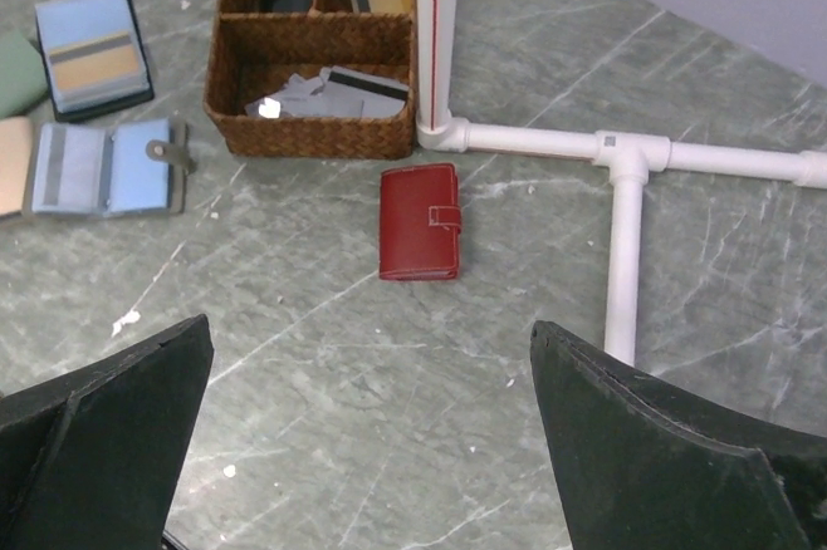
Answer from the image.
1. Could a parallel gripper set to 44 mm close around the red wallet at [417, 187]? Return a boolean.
false
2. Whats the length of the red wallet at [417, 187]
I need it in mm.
108
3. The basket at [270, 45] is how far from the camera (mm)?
556
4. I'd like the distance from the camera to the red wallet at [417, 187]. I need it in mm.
513
